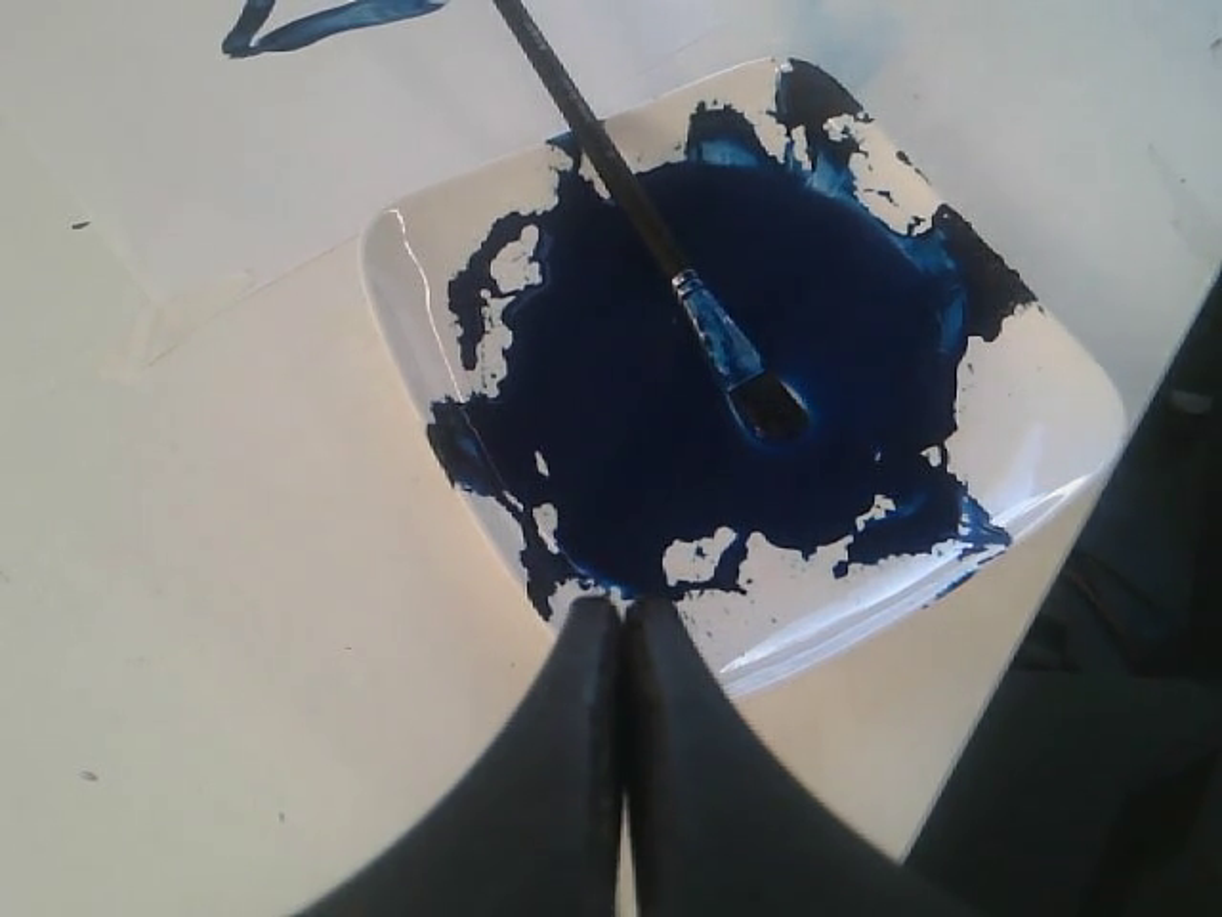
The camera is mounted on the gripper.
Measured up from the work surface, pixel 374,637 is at 0 cm.
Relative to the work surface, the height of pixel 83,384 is 0 cm.
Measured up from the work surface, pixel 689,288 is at 2 cm.
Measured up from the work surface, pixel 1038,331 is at 2 cm.
